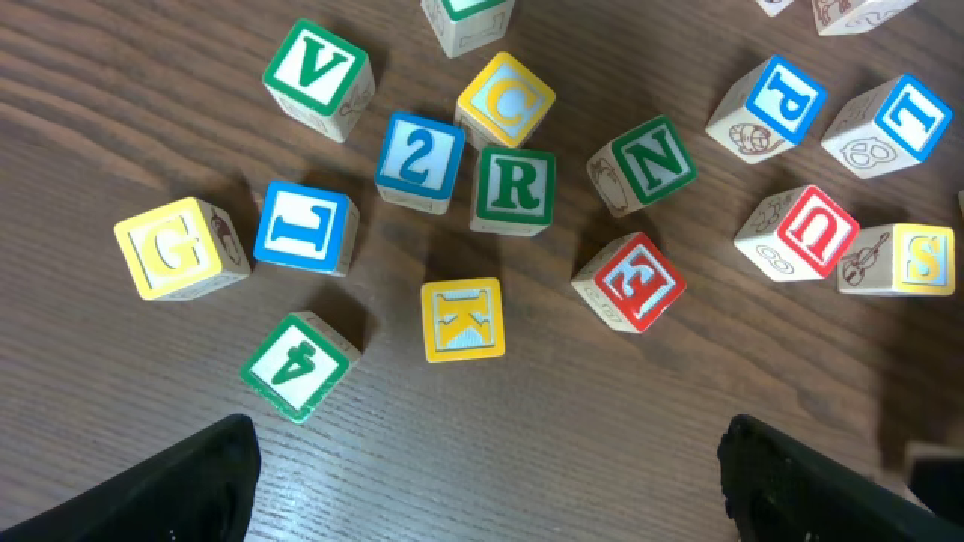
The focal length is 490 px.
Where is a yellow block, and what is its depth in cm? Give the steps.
Pixel: (463, 325)
Edge pixels: (459, 280), (466, 359)
Apparent size = √((466 − 459)² + (359 − 280)²) = 79 px
True size ≈ 3.0 cm
Depth = focal length × true size ÷ apparent size = 490 × 3.0 ÷ 79 = 18.6 cm
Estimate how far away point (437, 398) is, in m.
0.21
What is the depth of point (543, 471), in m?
0.21
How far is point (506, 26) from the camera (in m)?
0.23
